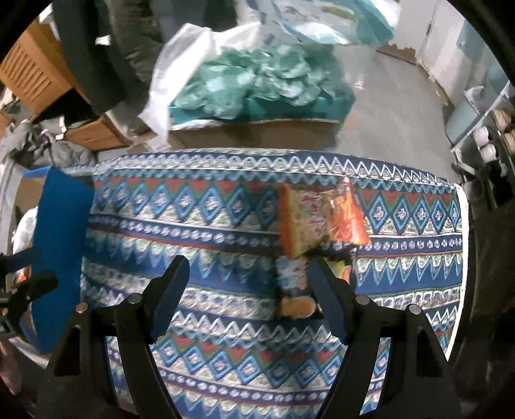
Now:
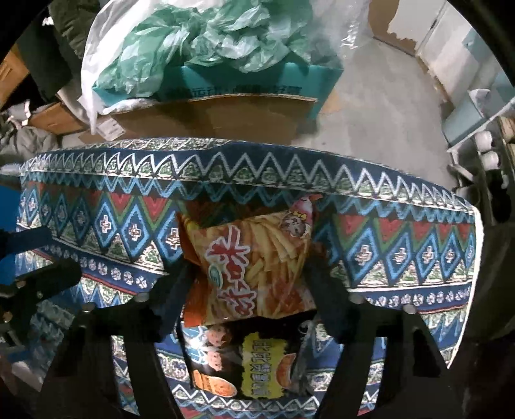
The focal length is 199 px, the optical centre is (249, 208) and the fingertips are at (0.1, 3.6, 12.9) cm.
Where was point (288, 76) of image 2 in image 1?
[319, 106]
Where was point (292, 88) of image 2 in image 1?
[321, 114]
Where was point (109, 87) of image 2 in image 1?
[192, 108]
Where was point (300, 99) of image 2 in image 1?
[327, 122]
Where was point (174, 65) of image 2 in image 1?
[245, 97]
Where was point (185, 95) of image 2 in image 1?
[246, 119]
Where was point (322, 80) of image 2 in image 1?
[341, 107]
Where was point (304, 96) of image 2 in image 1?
[329, 119]
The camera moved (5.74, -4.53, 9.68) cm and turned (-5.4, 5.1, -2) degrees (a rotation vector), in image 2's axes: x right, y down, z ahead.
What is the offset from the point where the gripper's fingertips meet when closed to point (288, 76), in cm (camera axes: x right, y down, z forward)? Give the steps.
In image 1: (319, 106)
Lens distortion: too large to triangulate
Estimated depth ≈ 20.1 cm
Right of the camera ≈ 4.9 cm
Down from the camera ≈ -16.1 cm
From the fingertips = (right, down, depth) - fingertips = (4.9, -16.1, 20.1) - (0.1, 3.6, 12.9) = (4.8, -19.7, 7.2) cm
Between the fingers? no
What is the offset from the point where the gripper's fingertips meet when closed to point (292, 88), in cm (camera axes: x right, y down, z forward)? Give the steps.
In image 1: (321, 114)
Lens distortion: too large to triangulate
Estimated depth ≈ 22.3 cm
Right of the camera ≈ 5.7 cm
Down from the camera ≈ -15.8 cm
From the fingertips = (right, down, depth) - fingertips = (5.7, -15.8, 22.3) - (0.1, 3.6, 12.9) = (5.6, -19.4, 9.4) cm
Between the fingers? no
